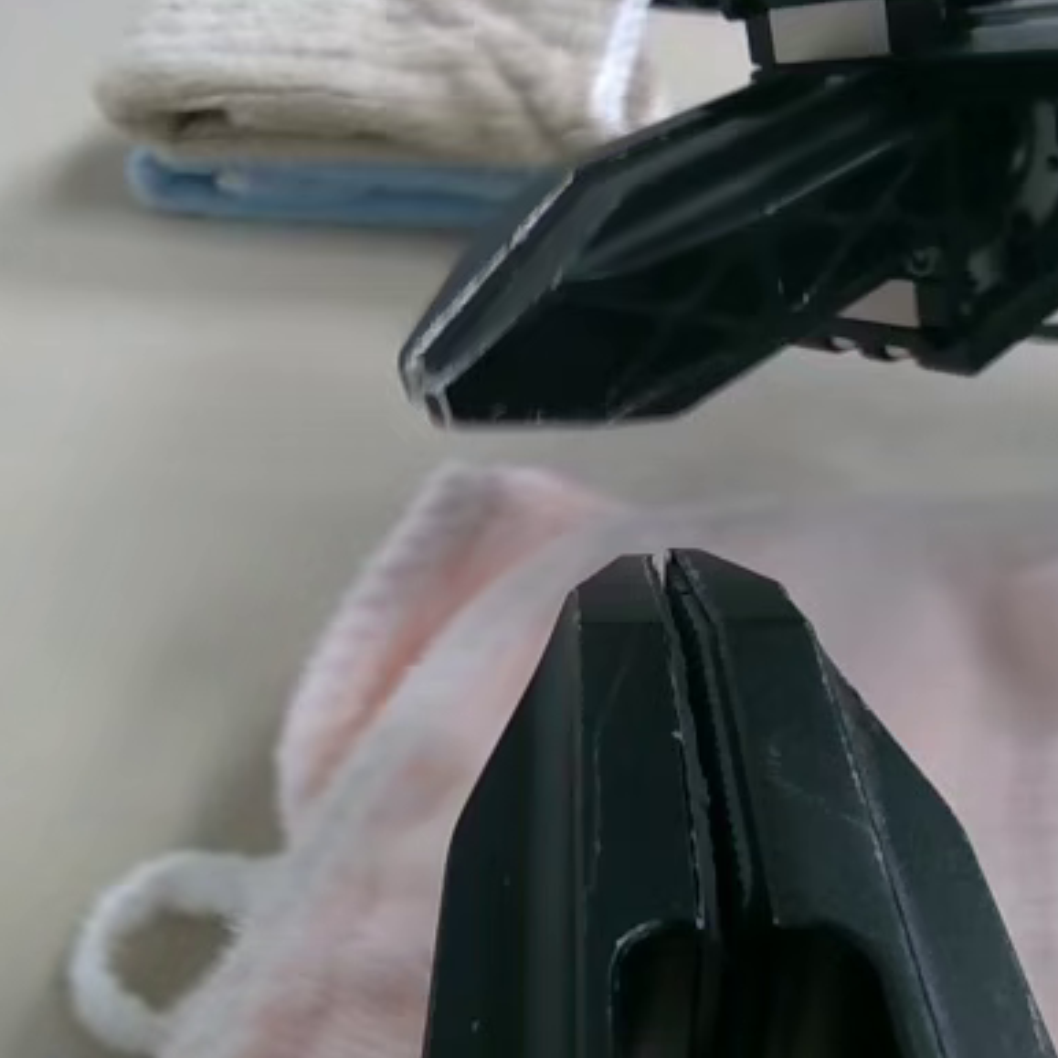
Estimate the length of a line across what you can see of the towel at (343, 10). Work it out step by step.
True size ≈ 16.2 cm
Edges: (148, 7), (646, 16)
Size in the image = sqrt((646 - 148)^2 + (16 - 7)^2) = 498 px
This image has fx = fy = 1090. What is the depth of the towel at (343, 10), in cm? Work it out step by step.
Distance from the camera = focal length * true size / size in the image = 1090 * 16.2 / 498 = 35.5 cm
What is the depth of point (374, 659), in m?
0.177
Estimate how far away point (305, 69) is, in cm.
32.5
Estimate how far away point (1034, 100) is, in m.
0.134
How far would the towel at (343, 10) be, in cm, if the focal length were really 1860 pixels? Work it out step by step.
Distance from the camera = focal length * true size / size in the image = 1860 * 16.2 / 498 = 60.5 cm
